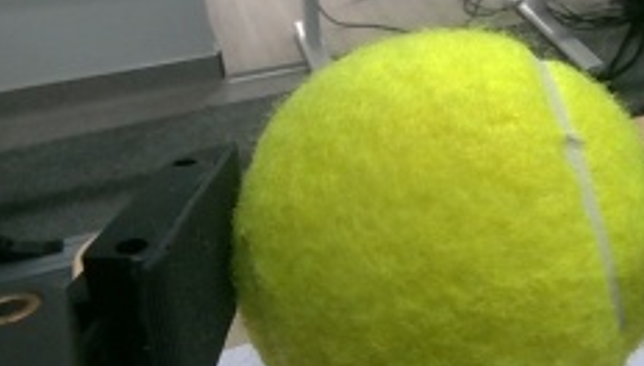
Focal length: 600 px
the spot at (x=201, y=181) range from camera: 9.3 centimetres
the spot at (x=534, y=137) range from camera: 6.2 centimetres
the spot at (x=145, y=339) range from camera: 7.6 centimetres
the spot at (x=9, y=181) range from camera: 155.2 centimetres
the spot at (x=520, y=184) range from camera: 6.0 centimetres
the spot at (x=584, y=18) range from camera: 202.3 centimetres
